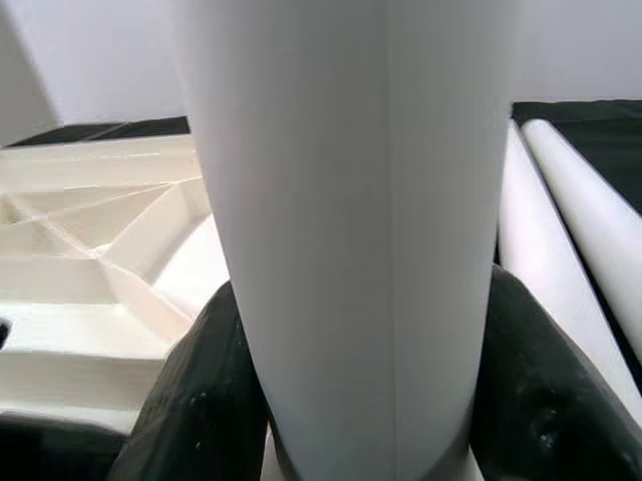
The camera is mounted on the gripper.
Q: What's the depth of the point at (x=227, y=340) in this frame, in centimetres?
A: 6.0 centimetres
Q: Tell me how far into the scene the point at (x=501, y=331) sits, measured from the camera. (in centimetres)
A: 6.1 centimetres
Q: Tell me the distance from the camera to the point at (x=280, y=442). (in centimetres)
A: 6.5 centimetres
